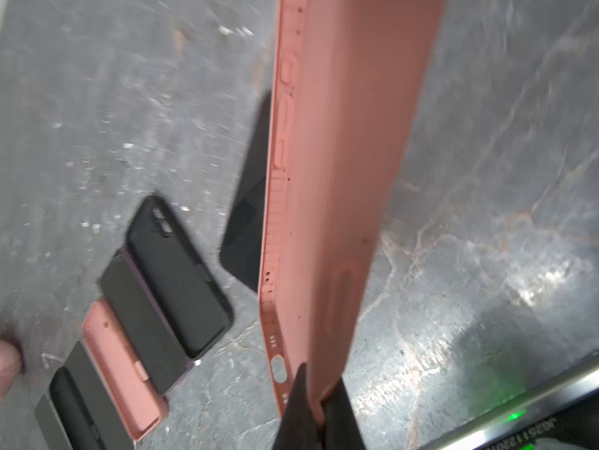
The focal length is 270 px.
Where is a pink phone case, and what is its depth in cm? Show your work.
Pixel: (141, 407)
Endpoints: (91, 306), (152, 429)
Size in pixels = √((152 - 91)² + (429 - 306)²) = 137 px
Actual size ≈ 15.4 cm
Depth = focal length · actual size / size in pixels = 270 · 15.4 / 137 = 30.4 cm
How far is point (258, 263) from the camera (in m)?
0.232
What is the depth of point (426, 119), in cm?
17.2
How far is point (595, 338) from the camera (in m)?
0.146
